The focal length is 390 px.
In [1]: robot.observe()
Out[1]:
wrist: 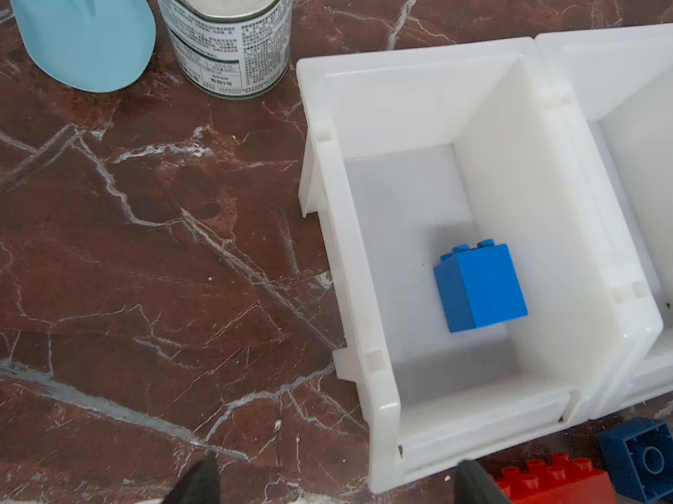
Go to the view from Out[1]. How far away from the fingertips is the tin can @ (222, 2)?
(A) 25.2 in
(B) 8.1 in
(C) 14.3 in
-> (B)
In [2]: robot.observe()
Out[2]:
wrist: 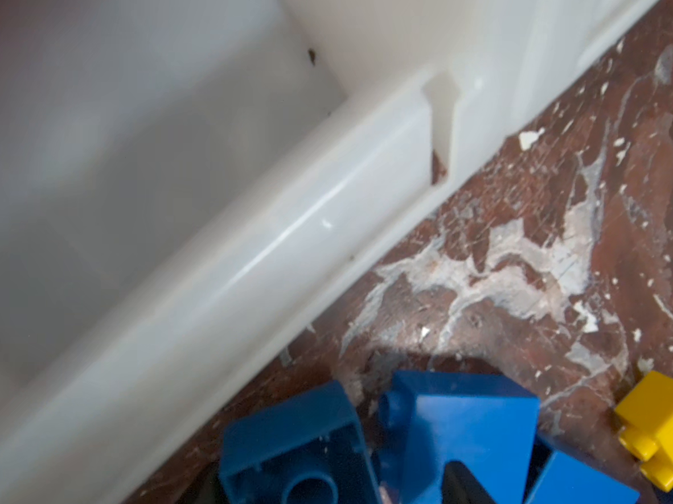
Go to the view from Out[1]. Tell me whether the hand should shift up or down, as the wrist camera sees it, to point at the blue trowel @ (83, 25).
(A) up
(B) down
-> (A)
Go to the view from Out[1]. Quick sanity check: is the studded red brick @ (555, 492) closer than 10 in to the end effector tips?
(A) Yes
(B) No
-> (A)
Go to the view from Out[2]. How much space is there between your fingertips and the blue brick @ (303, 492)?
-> 0.3 in
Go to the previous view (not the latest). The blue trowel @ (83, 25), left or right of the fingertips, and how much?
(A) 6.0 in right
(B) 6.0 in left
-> (B)
